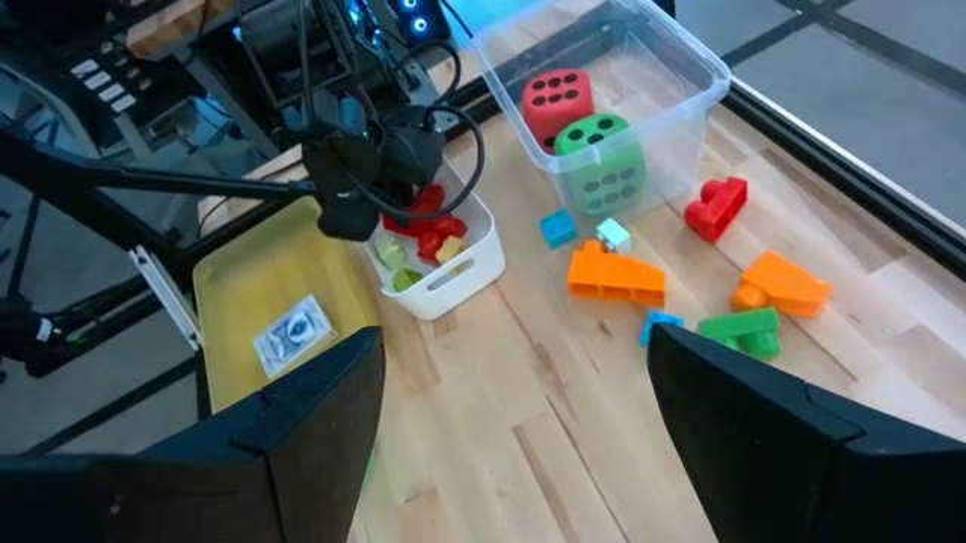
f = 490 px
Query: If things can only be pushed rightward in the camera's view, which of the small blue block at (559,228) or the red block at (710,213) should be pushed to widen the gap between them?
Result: The red block.
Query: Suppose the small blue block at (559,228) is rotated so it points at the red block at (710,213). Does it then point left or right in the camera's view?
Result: Right.
